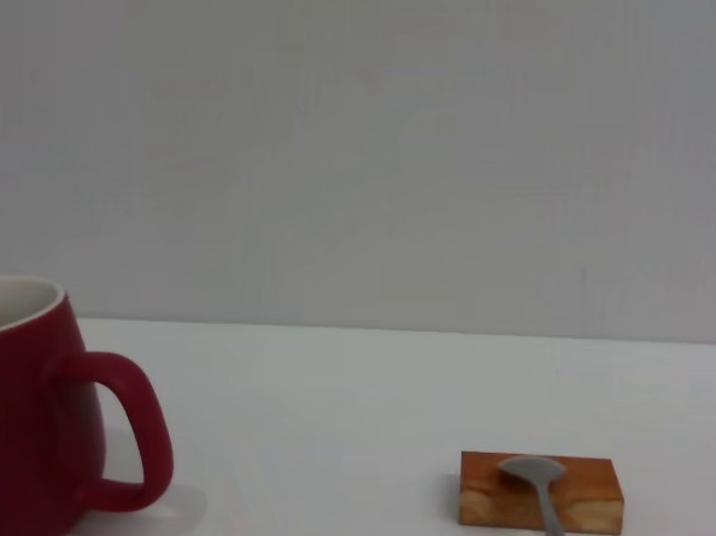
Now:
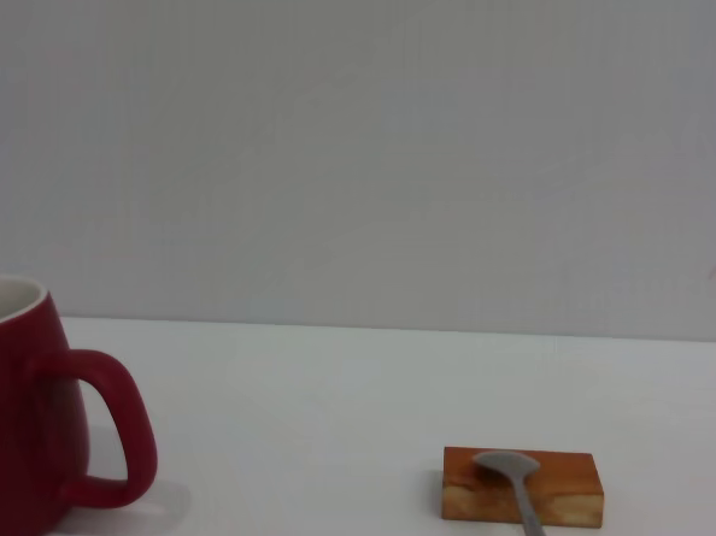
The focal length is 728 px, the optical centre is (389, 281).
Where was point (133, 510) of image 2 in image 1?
[148, 512]
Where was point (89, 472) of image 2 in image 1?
[105, 475]
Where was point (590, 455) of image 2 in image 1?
[609, 461]
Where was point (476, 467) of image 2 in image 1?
[499, 473]
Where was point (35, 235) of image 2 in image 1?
[48, 236]
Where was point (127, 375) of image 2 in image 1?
[144, 378]
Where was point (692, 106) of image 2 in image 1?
[710, 107]
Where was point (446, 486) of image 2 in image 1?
[463, 490]
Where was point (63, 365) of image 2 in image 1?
[80, 368]
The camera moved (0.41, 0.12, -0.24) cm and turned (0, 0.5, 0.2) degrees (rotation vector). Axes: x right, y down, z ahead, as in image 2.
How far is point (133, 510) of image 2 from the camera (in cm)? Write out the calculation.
Match in image 1: (148, 512)
Lens distortion: small
Corrected for the turn = (148, 512) rotated by (0, -0.5, -0.2) degrees = (142, 514)
Parallax in x = 142 - 133 = 9 px, too small to triangulate
Depth ~ 29.5 cm
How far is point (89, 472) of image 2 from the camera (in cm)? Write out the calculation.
Match in image 1: (105, 475)
Lens distortion: small
Corrected for the turn = (105, 475) rotated by (0, -0.5, -0.2) degrees = (98, 477)
Parallax in x = 98 - 89 = 9 px, too small to triangulate
Depth ~ 32.3 cm
